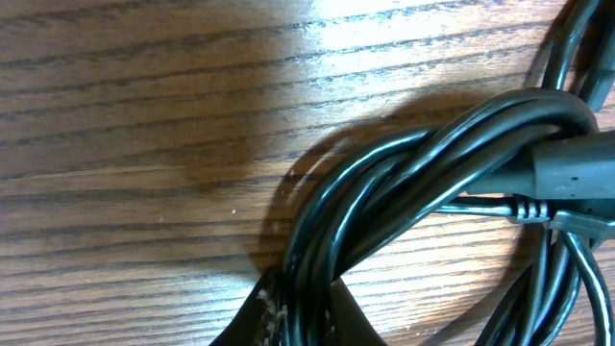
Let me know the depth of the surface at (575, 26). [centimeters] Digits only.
8.2

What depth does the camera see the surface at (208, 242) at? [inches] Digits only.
3.5

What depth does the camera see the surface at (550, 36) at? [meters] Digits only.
0.085

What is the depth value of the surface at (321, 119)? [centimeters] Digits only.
8.1

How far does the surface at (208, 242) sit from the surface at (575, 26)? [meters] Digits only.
0.116

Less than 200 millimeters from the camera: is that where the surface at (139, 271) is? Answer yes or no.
Yes.

